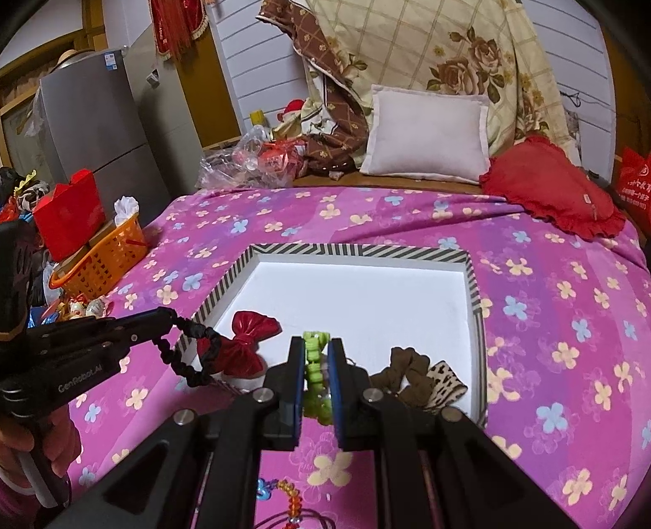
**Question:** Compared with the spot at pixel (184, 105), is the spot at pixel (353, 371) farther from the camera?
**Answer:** no

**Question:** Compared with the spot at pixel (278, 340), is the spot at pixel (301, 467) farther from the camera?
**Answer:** no

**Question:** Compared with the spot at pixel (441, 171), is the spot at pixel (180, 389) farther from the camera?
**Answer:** no

